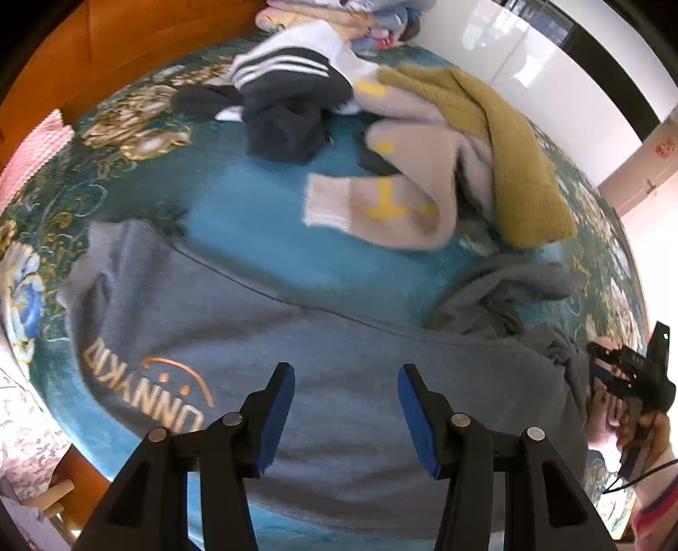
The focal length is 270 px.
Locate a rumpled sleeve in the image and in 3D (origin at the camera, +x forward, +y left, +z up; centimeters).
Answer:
(506, 292), at (27.5, -20.3, -1.7)

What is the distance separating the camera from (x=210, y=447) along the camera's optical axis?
5.7 cm

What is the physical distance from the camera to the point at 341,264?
10.62 inches

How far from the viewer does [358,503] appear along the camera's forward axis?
0.165 m

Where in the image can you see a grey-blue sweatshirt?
(321, 383)

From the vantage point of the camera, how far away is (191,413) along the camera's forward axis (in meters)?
0.171

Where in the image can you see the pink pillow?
[34,155]

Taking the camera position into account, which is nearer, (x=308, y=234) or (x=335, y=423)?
(x=335, y=423)

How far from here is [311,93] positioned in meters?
0.273

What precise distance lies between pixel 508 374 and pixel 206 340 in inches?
11.47

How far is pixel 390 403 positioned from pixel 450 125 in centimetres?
30.0

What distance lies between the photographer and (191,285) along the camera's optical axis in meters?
0.220

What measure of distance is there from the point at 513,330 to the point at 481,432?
285 mm

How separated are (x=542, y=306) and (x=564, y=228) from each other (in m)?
0.150

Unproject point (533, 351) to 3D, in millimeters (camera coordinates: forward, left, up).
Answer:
(216, -207, -76)

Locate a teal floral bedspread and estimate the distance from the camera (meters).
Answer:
[270, 220], 0.273 meters

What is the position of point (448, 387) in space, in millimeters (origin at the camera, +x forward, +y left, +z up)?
(214, -102, -102)

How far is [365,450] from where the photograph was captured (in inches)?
7.58

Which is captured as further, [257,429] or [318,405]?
[318,405]

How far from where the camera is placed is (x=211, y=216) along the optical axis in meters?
0.260
